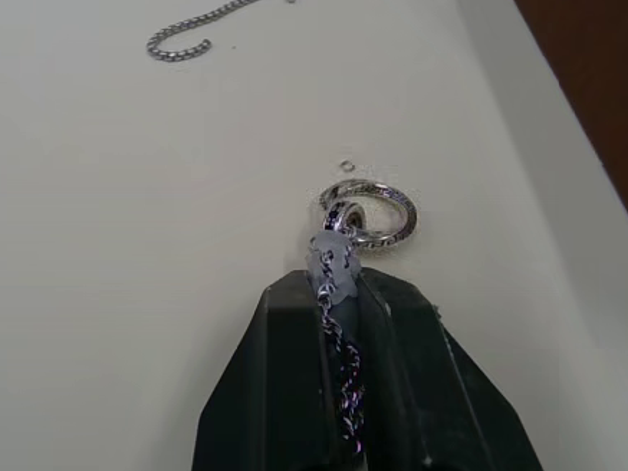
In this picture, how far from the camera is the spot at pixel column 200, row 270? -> 10.8 centimeters
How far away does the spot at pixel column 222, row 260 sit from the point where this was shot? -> 11.0 centimeters
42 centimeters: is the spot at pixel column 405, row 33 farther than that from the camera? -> No
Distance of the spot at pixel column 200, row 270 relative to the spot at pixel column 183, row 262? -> 0.4 centimeters
